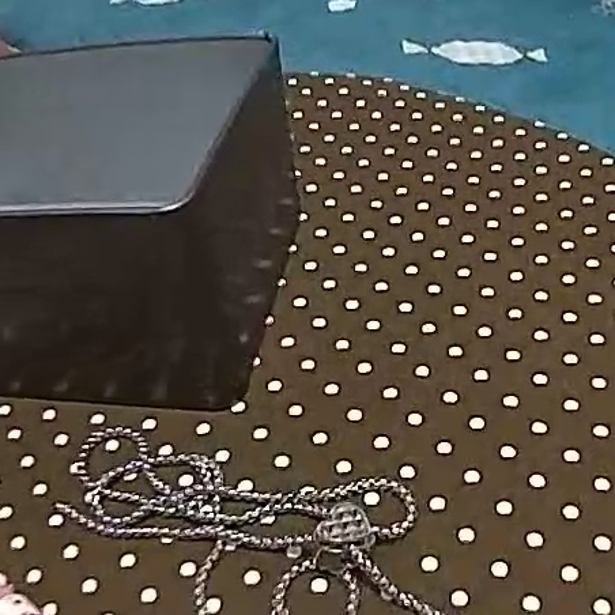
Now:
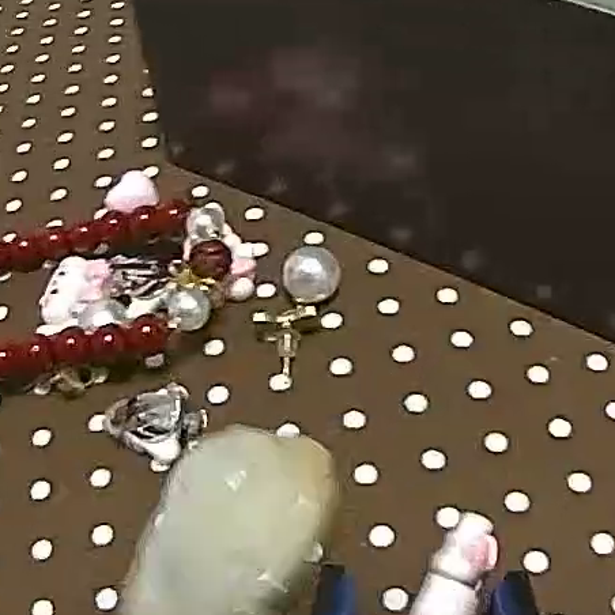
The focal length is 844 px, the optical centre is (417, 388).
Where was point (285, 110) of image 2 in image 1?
out of view
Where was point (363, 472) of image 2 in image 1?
[16, 542]
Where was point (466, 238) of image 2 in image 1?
[55, 373]
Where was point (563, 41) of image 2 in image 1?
[30, 236]
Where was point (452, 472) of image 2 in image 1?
[69, 524]
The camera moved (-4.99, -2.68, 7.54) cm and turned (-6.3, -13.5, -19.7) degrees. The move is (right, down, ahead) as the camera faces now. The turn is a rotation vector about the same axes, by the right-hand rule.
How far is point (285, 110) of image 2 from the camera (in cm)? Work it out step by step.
In image 1: out of view, so can't triangulate
Depth by eye ≈ 16.1 cm
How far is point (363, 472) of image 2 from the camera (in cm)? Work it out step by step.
In image 1: (16, 542)
Lens distortion: too large to triangulate
Depth by eye ≈ 14.7 cm
